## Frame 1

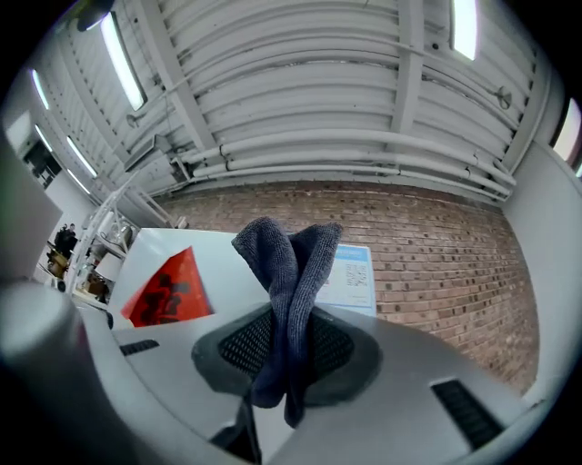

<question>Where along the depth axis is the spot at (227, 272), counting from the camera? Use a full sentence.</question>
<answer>The z-distance from the camera to the spot at (227, 272) is 16.5 cm.</answer>
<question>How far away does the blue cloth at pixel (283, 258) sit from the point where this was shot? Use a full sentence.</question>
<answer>Along the camera's viewing axis, the blue cloth at pixel (283, 258) is 9.6 cm out.</answer>
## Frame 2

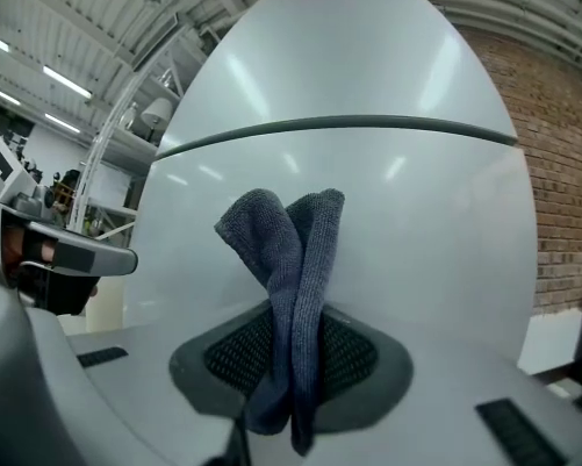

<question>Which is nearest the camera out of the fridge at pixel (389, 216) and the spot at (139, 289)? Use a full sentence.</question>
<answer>Of the fridge at pixel (389, 216) and the spot at (139, 289), the one in front from the camera's view is the fridge at pixel (389, 216).</answer>
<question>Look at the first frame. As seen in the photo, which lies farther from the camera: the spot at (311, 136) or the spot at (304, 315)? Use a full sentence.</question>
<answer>Checking the spot at (311, 136) against the spot at (304, 315), the farther from the camera turns out to be the spot at (311, 136).</answer>
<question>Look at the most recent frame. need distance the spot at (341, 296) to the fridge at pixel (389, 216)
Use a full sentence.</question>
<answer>The 3D distance between the spot at (341, 296) and the fridge at pixel (389, 216) comes to 6.7 cm.</answer>
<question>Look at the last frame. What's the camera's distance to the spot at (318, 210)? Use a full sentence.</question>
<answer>The spot at (318, 210) sits 9.8 cm from the camera.</answer>
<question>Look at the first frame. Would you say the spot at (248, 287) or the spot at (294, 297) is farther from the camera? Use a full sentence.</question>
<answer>Of the pair the spot at (248, 287) and the spot at (294, 297), the one farther out is the spot at (248, 287).</answer>
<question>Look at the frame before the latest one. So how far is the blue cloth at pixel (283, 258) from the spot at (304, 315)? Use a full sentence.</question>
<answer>The straight-line distance between the blue cloth at pixel (283, 258) and the spot at (304, 315) is 4.1 cm.</answer>
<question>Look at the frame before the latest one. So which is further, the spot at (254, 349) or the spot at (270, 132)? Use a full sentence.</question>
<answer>Comparing the spot at (254, 349) with the spot at (270, 132), the object at greater depth is the spot at (270, 132).</answer>
